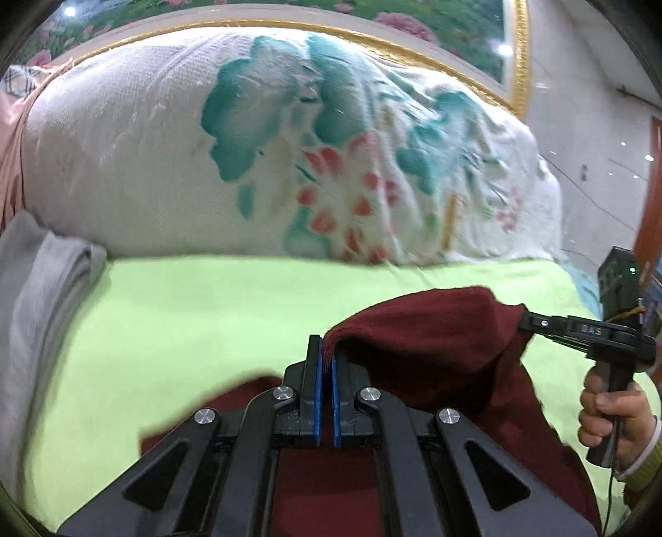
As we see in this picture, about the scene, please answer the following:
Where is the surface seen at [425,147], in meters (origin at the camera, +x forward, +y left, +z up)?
(0.383, -0.172, 0.227)

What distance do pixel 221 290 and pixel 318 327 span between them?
0.139 m

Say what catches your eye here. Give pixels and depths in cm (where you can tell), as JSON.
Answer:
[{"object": "dark red knitted garment", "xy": [435, 338], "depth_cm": 10.9}, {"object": "gold-framed painting", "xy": [413, 16]}, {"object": "lime green sheet", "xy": [198, 313], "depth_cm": 29.1}, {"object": "grey folded cloth", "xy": [37, 289]}]

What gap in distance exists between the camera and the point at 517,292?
46.6 cm

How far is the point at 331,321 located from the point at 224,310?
0.139 metres

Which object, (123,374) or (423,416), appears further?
(123,374)

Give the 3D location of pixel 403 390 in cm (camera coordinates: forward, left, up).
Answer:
(13.8, -4.6, -6.6)

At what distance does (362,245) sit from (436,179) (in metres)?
0.187

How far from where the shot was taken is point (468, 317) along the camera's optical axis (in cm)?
10.7

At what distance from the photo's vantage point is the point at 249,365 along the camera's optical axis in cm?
26.2

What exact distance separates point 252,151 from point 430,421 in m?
0.340

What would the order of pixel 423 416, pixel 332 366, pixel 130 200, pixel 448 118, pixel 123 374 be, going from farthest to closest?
1. pixel 448 118
2. pixel 130 200
3. pixel 123 374
4. pixel 332 366
5. pixel 423 416

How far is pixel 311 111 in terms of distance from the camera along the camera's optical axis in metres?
0.286

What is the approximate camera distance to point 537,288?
1.628ft

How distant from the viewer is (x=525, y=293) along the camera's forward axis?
470 mm

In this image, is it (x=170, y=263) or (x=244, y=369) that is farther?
(x=170, y=263)

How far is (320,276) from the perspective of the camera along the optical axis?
0.389 metres

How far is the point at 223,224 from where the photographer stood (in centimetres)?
34.9
